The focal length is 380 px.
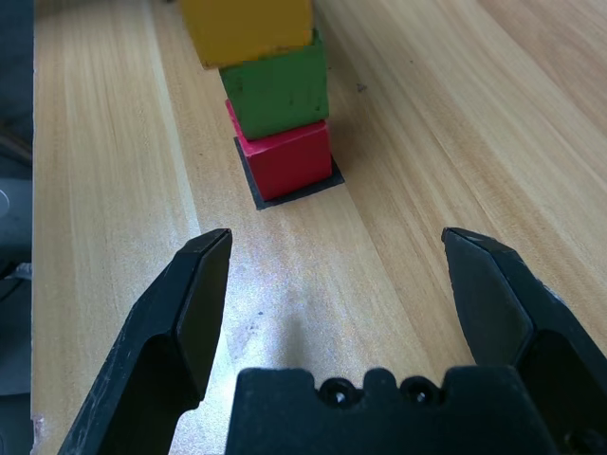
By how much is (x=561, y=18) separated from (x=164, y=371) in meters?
0.306

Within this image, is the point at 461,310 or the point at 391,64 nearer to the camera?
the point at 461,310

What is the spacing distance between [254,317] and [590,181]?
17.9 cm

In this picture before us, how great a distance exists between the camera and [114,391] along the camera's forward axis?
7.0cm

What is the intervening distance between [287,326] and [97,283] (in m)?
0.100

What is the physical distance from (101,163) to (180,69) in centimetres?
8.5

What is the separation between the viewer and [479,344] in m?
0.098

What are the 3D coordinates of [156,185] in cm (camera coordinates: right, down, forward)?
(-8.0, -2.4, 21.0)

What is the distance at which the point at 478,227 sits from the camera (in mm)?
179

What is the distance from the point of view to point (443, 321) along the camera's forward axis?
0.160m

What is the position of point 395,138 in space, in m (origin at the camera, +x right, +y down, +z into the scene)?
(0.055, -0.050, 0.209)

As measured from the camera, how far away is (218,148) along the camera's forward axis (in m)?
0.219

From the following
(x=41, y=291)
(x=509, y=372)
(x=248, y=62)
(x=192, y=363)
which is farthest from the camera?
(x=41, y=291)

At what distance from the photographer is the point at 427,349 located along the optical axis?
156 mm

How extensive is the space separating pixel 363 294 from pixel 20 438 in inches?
12.54

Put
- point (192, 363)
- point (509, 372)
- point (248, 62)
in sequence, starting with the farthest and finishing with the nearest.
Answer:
1. point (248, 62)
2. point (192, 363)
3. point (509, 372)

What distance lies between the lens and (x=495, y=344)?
0.292 feet

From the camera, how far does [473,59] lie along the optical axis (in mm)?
231

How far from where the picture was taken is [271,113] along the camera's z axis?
156 mm

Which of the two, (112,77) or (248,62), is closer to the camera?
(248,62)

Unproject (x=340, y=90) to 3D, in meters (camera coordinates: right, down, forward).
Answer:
(0.026, -0.085, 0.230)

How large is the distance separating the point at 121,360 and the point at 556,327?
8.8cm

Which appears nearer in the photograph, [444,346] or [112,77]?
[444,346]
